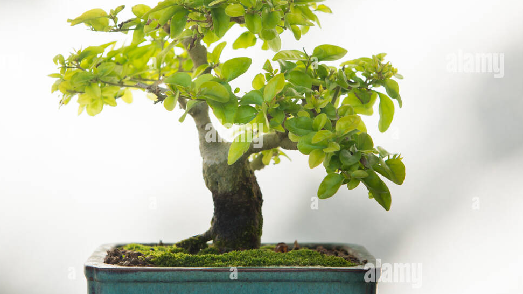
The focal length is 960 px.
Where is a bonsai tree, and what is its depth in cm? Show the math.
Pixel: (207, 81)
Edge pixels: (95, 8), (400, 182)
Size in pixels = √((400 - 95)² + (182 - 8)²) = 351 px
Physical size ≈ 24.8 cm
Depth = focal length · physical size / size in pixels = 960 · 24.8 / 351 = 67.8 cm
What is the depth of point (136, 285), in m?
0.648
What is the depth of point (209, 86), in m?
0.635
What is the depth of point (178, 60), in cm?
79.4
